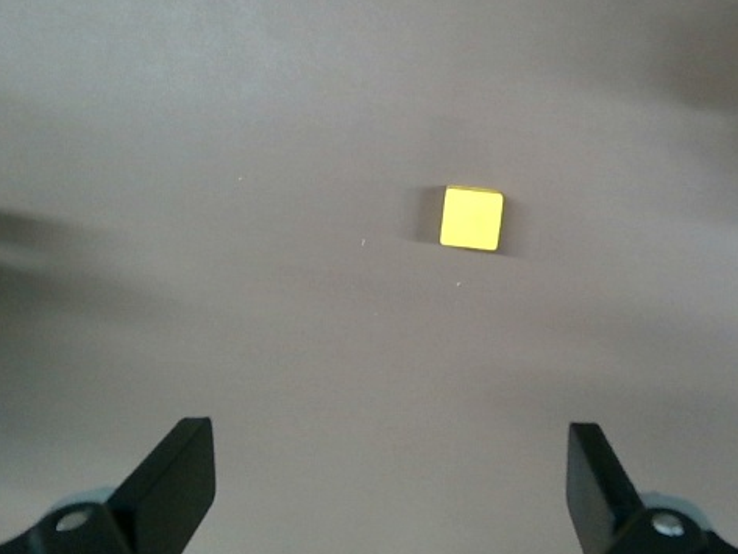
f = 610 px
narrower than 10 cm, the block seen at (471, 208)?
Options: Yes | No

Yes

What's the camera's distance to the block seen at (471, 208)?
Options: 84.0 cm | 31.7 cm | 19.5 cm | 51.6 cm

51.6 cm

